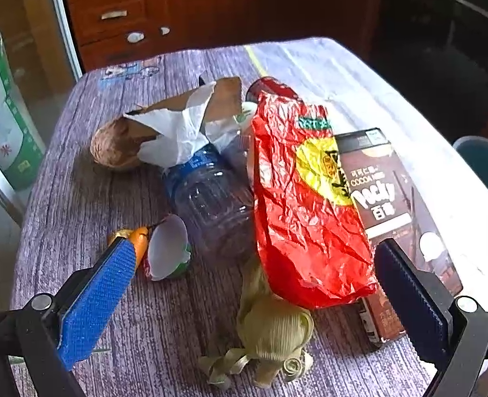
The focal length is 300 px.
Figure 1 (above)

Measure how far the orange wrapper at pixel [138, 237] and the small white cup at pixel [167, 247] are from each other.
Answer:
around 2.7 cm
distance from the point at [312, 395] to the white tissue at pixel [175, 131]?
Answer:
around 22.9 cm
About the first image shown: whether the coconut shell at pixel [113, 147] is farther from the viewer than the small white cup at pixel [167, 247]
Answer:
yes
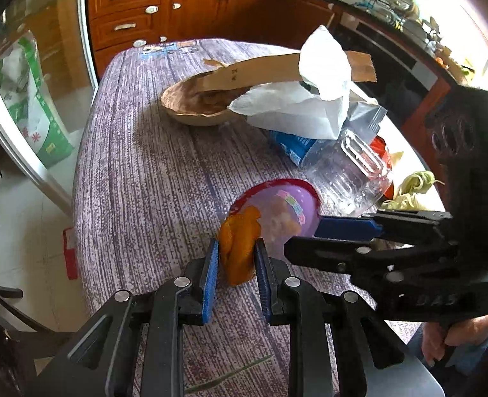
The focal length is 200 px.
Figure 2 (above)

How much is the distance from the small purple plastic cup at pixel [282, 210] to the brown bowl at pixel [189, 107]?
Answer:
around 15.9 cm
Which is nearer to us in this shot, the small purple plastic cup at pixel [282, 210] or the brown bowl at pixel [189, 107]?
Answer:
the small purple plastic cup
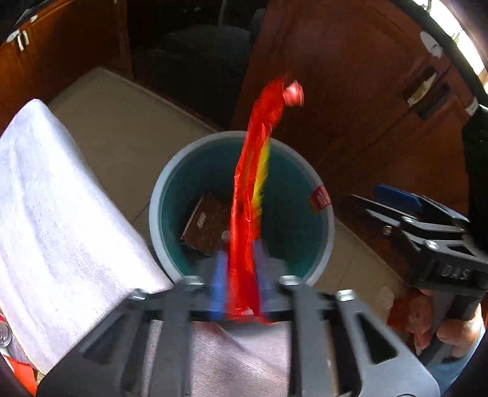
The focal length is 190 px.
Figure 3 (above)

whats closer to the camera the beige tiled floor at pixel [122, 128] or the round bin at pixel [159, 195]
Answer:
the round bin
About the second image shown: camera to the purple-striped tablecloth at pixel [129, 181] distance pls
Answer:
around 14.4 cm
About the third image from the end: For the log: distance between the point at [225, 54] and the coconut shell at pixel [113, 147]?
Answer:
around 30.1 cm
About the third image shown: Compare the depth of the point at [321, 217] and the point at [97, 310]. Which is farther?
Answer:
the point at [321, 217]
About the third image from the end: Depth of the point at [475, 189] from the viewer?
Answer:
around 30.3 cm
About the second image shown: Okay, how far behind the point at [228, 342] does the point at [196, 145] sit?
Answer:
around 7.1 cm
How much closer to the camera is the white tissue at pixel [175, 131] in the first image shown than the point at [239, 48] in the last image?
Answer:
13.1 cm
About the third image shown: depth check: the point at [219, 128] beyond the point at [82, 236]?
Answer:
yes
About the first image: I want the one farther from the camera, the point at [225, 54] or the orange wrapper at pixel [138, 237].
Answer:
the point at [225, 54]
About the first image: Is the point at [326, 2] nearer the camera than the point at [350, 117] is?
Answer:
no
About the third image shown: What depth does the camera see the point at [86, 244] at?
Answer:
around 11.2 cm
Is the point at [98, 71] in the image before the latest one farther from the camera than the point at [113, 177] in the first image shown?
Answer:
yes
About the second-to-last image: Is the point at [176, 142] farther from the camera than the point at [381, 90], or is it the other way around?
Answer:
the point at [381, 90]
